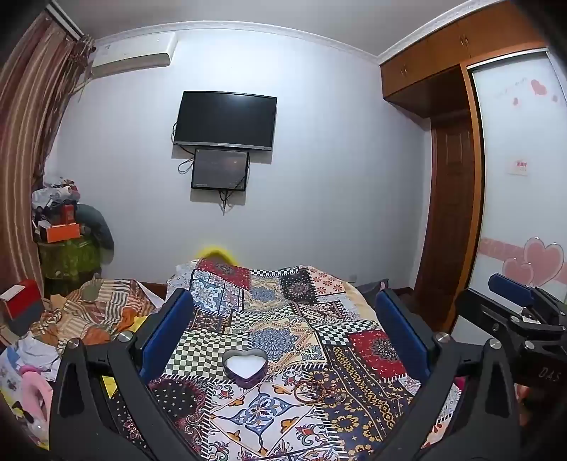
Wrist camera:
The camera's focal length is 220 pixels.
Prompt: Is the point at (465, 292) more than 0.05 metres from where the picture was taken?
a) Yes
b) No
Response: a) Yes

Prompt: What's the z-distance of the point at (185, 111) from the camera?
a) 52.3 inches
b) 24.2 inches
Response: a) 52.3 inches

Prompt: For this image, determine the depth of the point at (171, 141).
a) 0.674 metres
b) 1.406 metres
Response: b) 1.406 metres

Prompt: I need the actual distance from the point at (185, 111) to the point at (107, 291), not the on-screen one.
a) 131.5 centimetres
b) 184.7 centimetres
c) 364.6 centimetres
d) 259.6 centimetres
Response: a) 131.5 centimetres

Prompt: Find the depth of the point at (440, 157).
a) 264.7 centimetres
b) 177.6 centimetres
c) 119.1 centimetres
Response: b) 177.6 centimetres

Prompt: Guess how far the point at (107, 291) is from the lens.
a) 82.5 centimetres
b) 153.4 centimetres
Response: a) 82.5 centimetres

